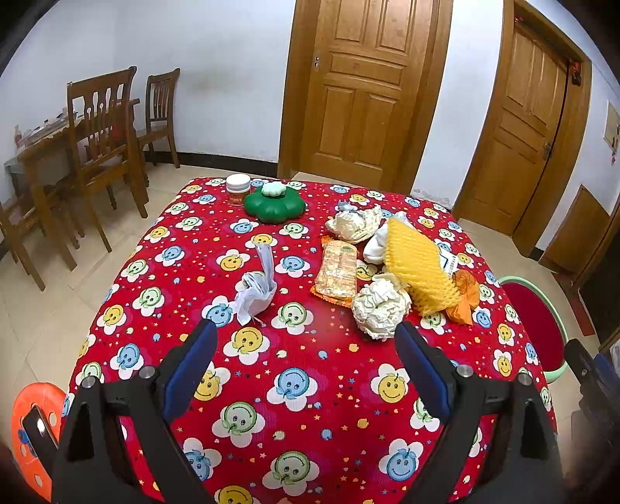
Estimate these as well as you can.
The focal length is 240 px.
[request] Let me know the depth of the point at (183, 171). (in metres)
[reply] It's about 1.760 metres away.
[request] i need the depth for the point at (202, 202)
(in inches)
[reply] 14.7 inches from the camera.
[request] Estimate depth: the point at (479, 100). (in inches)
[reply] I'd estimate 37.5 inches.
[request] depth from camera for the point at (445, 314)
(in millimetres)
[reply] Roughly 248 millimetres from the viewpoint.
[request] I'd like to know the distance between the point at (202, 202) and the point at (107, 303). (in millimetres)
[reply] It's about 233 millimetres.
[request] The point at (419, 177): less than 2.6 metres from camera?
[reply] Yes.
